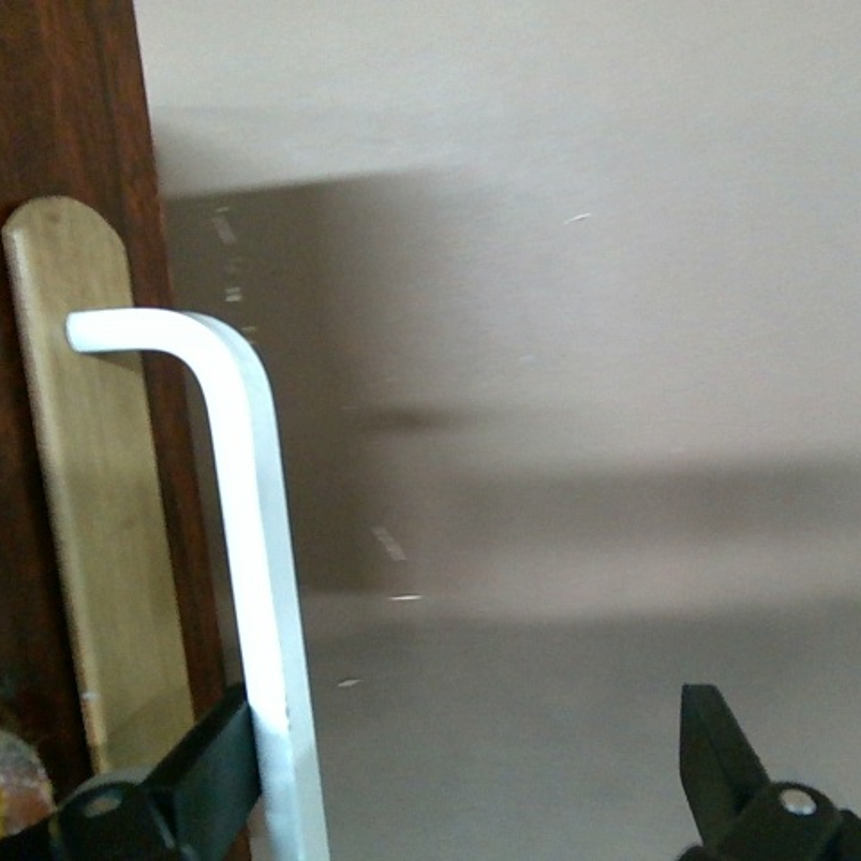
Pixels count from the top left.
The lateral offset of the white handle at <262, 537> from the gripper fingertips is 3.8 cm to the left.
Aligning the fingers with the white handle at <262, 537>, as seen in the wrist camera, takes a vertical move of 4.7 cm up.
